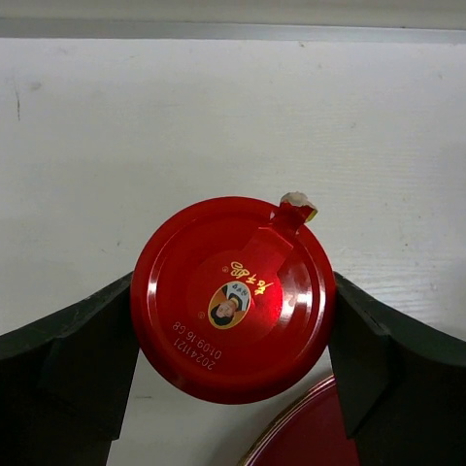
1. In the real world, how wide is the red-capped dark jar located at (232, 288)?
6.3 cm.
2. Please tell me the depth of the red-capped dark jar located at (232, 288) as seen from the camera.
11.6 cm.
